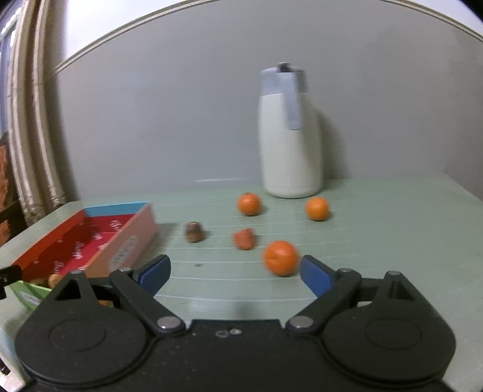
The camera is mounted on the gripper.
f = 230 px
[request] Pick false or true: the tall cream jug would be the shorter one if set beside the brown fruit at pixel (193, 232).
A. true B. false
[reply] B
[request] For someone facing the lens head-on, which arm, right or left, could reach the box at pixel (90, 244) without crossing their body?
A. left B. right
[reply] B
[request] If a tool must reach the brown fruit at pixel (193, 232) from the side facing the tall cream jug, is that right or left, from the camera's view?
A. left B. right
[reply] B
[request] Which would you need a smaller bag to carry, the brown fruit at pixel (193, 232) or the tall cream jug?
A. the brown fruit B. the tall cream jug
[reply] A
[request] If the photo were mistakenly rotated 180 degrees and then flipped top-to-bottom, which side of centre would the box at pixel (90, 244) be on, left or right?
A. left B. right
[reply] B
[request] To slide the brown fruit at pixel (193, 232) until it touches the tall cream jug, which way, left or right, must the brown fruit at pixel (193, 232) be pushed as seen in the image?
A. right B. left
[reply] A
